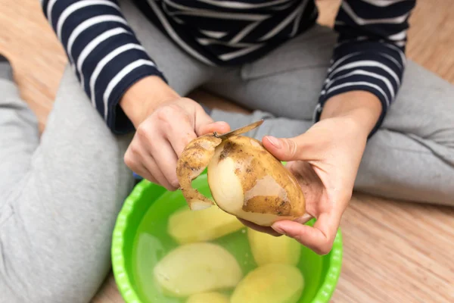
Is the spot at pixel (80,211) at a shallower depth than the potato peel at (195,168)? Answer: no
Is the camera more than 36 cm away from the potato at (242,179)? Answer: yes
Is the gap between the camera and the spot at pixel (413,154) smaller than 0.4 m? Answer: no
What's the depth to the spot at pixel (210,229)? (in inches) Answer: 30.2
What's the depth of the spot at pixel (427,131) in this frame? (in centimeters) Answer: 82.6
